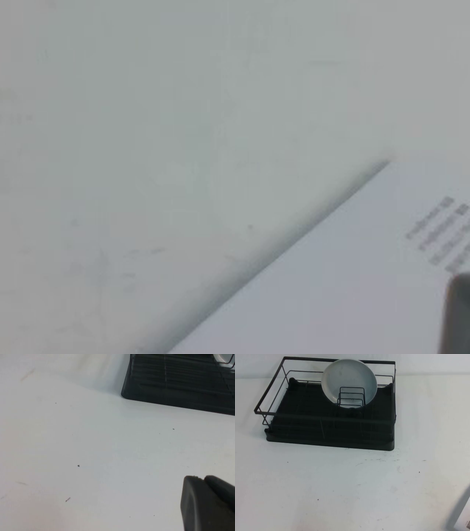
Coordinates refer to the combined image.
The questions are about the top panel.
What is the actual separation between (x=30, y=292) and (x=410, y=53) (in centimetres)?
18.8

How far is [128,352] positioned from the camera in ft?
0.895

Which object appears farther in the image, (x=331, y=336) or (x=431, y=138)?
(x=431, y=138)

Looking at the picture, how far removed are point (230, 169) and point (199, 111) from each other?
35mm

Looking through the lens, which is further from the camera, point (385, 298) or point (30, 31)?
point (30, 31)

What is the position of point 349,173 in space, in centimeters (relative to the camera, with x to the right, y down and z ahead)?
(4.0, -0.1, 33.4)

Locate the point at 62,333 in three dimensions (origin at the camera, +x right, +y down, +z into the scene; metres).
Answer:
(-0.051, 0.046, 0.277)

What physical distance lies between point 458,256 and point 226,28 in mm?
151

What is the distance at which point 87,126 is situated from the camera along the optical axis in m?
0.349

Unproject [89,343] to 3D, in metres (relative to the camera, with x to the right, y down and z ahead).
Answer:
(-0.043, 0.049, 0.275)

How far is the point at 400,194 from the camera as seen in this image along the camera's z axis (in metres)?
0.324

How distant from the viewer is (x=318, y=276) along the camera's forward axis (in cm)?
29.5

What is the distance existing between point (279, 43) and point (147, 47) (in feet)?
0.181

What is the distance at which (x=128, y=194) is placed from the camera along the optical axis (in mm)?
323

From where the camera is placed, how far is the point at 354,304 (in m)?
0.286

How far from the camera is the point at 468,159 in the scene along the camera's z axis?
1.118ft

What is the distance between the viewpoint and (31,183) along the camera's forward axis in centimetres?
32.6

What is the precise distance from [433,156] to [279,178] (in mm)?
55

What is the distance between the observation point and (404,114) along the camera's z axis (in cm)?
35.9

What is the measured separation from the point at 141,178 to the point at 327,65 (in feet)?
0.327

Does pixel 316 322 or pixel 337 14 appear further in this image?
pixel 337 14
